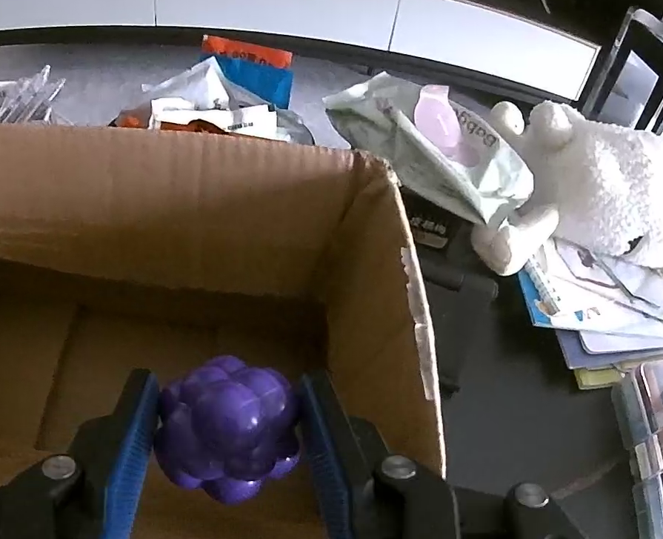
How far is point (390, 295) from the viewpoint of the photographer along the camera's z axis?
6.01 inches

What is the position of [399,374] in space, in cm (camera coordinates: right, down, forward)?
(2.2, 3.2, 13.7)

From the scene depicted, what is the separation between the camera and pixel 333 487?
0.266 ft

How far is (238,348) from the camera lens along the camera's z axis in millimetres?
263

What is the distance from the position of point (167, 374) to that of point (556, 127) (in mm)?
336

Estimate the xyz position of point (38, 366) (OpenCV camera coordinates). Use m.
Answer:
(-0.169, 0.060, 0.223)

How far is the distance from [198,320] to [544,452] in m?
0.25

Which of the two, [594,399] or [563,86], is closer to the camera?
[594,399]

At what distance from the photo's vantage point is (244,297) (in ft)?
0.69

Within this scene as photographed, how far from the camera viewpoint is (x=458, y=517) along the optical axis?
0.224 feet

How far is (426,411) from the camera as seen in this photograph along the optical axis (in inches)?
4.68

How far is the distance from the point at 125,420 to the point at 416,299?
0.09 meters

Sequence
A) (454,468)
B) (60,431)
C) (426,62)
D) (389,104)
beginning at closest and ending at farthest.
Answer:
(60,431) → (454,468) → (389,104) → (426,62)

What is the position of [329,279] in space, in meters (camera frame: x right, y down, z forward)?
(-0.001, 0.005, 0.206)

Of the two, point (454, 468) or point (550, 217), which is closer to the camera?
point (454, 468)

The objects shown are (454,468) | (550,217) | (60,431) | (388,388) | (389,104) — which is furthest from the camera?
(550,217)

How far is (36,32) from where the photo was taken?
3.310 ft

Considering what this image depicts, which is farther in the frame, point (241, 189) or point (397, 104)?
point (397, 104)

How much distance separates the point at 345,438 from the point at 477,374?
0.793ft

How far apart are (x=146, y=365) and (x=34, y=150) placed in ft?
0.47

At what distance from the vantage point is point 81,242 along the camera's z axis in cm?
18.2

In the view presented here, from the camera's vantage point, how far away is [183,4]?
3.320ft

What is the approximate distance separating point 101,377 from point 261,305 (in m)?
0.11
